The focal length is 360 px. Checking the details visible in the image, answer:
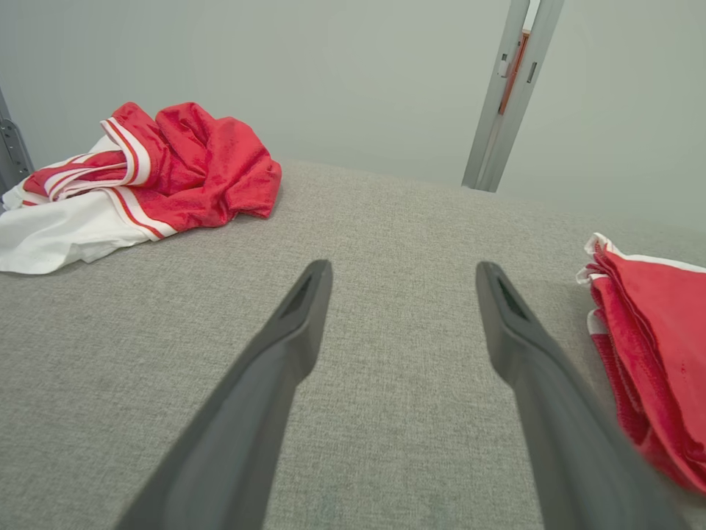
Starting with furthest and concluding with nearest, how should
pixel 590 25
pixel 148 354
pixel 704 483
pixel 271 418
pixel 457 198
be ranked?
pixel 590 25
pixel 457 198
pixel 148 354
pixel 704 483
pixel 271 418

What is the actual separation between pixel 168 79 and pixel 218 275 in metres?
0.64

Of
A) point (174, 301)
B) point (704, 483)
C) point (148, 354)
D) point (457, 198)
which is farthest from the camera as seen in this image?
point (457, 198)

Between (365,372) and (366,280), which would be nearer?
(365,372)

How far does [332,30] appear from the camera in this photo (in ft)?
2.05

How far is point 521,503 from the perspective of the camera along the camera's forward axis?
0.16 m

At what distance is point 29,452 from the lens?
17.3cm

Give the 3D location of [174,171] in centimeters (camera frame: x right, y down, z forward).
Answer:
(-14.9, -8.0, 31.7)

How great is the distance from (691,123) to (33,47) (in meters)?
1.29

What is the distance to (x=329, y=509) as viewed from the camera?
161 millimetres

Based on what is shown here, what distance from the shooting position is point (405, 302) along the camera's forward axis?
252mm

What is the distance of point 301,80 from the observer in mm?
682

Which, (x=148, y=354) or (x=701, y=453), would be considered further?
(x=148, y=354)

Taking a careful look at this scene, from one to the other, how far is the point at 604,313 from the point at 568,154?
0.60 metres

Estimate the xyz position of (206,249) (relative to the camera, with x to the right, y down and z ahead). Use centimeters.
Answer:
(-10.9, -1.3, 28.5)

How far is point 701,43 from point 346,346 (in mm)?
809

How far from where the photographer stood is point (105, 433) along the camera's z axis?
180 mm

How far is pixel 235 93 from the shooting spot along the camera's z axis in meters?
0.71

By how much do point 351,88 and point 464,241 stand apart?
19.20 inches

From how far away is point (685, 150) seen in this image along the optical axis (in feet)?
2.06

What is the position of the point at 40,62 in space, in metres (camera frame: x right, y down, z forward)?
(-0.616, -0.400, 0.730)

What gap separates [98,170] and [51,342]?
0.15m

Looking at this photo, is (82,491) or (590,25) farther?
(590,25)
